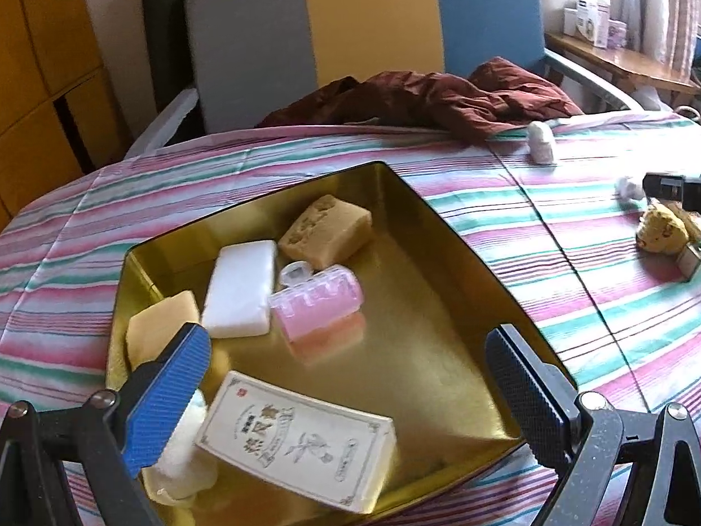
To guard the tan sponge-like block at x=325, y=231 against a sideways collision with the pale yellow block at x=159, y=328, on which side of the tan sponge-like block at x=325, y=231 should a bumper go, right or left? left
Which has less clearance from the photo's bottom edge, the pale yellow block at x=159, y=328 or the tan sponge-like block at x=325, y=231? the pale yellow block
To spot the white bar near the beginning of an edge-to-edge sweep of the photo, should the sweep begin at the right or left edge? left
